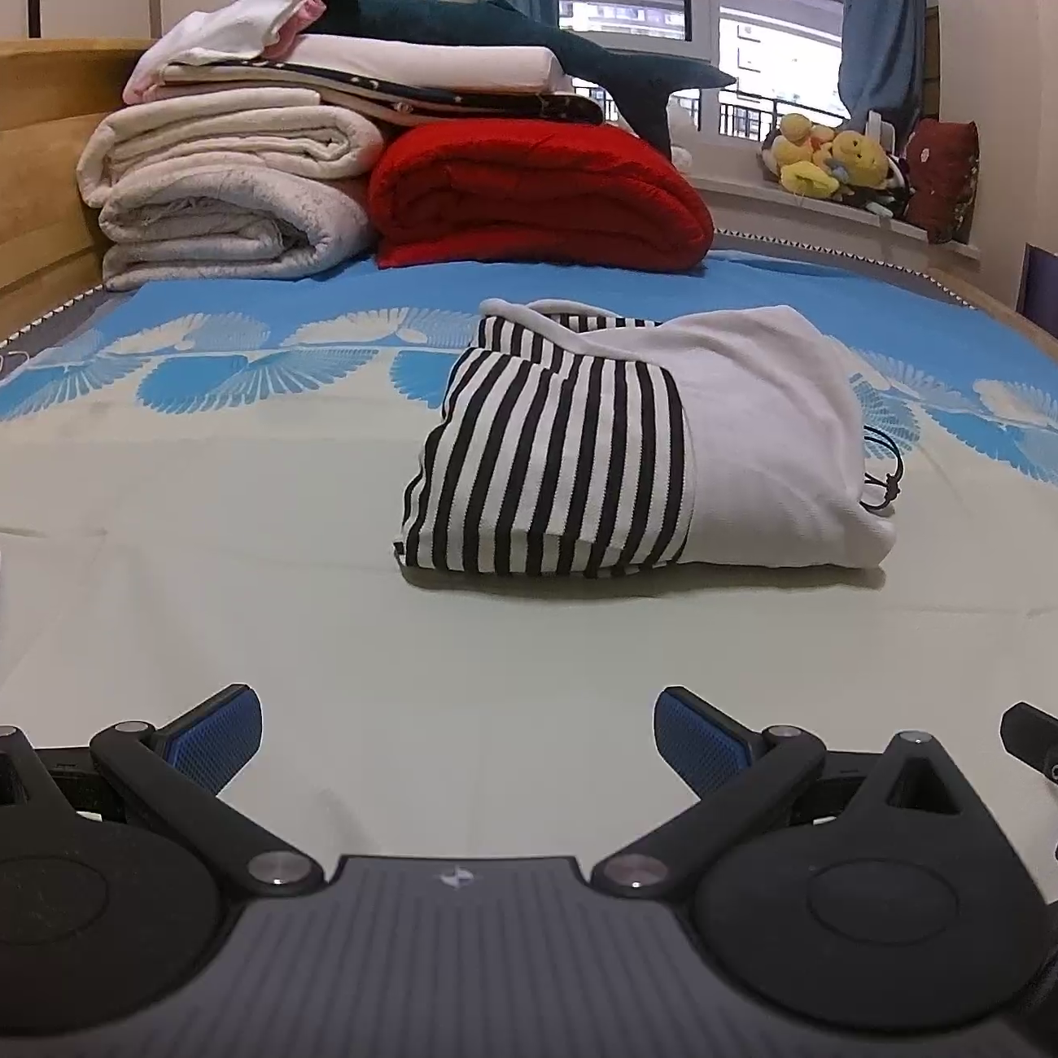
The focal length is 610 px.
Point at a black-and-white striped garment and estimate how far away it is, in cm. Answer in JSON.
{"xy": [557, 456], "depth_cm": 31.2}
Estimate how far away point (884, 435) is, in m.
0.457
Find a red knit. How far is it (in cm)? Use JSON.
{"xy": [467, 189], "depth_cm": 85.7}
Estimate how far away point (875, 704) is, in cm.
25.0
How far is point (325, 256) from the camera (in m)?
0.915
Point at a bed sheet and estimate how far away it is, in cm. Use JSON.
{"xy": [186, 483], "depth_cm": 43.4}
